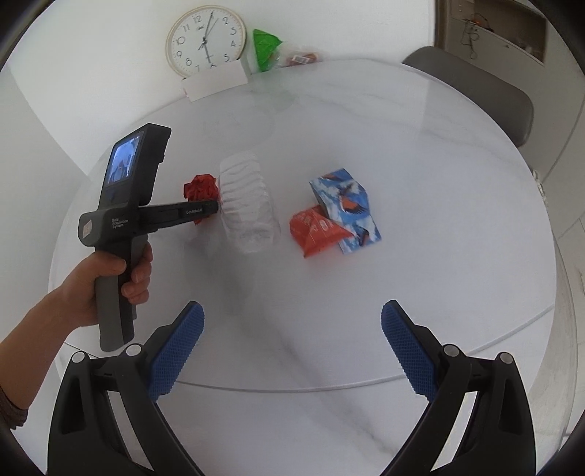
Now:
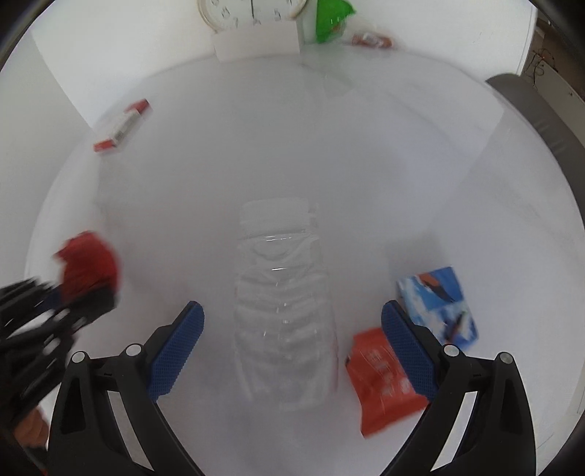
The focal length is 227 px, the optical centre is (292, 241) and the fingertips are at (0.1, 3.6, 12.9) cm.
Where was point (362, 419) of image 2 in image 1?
[305, 255]
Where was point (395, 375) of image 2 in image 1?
[315, 220]
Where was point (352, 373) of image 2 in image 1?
[293, 232]
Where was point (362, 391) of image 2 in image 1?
[302, 241]
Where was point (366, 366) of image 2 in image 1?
[300, 224]
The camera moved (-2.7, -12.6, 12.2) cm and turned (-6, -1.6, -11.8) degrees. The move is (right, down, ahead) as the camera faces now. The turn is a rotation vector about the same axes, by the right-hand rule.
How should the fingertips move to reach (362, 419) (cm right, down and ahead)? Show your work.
Match in image 1: (305, 255)
Lens distortion: too large to triangulate
Estimated depth ≈ 11.2 cm
Right of the camera ≈ 4.8 cm
Down from the camera ≈ 12.0 cm
From the fingertips = (right, down, depth) − fingertips = (4.8, 12.0, 11.2) − (0.1, 3.6, 12.9) = (4.7, 8.4, -1.7) cm
Between the fingers? no
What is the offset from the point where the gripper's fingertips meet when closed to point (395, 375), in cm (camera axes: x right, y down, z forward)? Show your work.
Match in image 1: (315, 220)
Lens distortion: too large to triangulate
Estimated depth ≈ 11.4 cm
Right of the camera ≈ 6.6 cm
Down from the camera ≈ 8.5 cm
From the fingertips = (right, down, depth) − fingertips = (6.6, 8.5, 11.4) − (0.1, 3.6, 12.9) = (6.5, 4.9, -1.5) cm
Between the fingers? no
